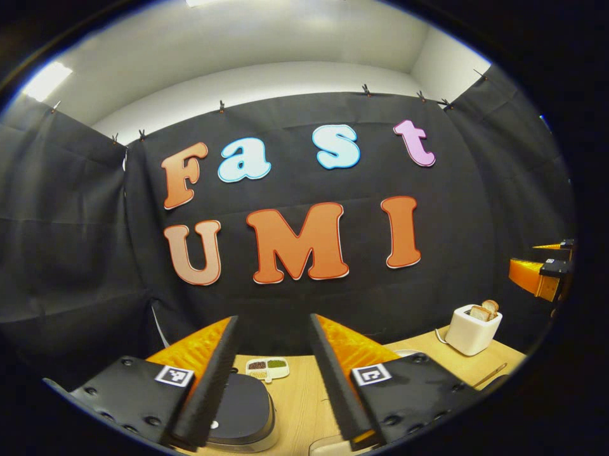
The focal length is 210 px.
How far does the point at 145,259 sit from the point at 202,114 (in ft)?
3.102

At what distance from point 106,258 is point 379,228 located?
116.1cm

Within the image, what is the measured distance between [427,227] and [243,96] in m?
1.249

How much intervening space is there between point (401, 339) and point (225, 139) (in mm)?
1279

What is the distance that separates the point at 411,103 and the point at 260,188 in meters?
0.944

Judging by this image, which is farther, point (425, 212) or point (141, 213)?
point (141, 213)

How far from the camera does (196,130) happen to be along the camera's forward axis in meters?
0.836

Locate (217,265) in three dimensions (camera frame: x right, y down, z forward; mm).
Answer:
(-349, 174, 761)

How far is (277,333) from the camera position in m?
0.723

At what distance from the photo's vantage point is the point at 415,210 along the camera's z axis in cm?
70.6

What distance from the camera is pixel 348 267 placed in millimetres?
712

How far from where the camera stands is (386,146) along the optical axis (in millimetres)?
738

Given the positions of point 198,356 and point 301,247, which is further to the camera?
point 301,247

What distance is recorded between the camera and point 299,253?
732mm

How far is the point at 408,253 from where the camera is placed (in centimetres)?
68.7

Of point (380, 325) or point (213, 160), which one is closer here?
point (380, 325)

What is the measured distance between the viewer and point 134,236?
30.65 inches

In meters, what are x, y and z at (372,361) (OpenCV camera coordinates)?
(0.035, 0.068, 0.070)

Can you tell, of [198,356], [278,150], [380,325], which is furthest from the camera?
[278,150]

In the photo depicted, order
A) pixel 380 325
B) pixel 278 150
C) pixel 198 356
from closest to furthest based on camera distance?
pixel 198 356
pixel 380 325
pixel 278 150

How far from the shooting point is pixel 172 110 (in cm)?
91.7

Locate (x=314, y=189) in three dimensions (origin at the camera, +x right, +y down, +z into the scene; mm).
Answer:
(40, -163, 751)

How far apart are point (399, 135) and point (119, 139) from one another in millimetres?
1767
